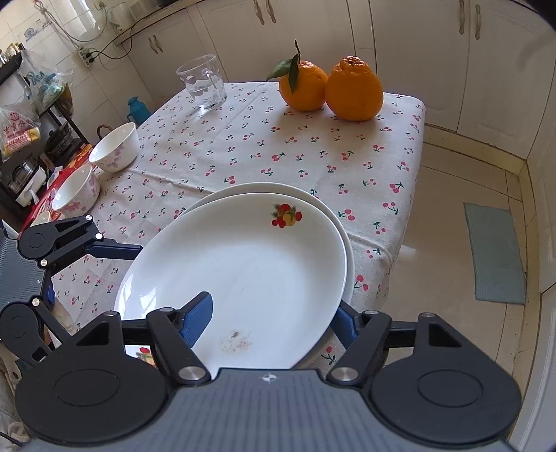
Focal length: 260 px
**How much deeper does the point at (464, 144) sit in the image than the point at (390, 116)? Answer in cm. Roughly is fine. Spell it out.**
fifty-three centimetres

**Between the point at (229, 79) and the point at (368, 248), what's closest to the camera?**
the point at (368, 248)

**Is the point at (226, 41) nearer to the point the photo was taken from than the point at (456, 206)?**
no

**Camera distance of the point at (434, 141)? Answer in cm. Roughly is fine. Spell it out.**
ninety-three centimetres

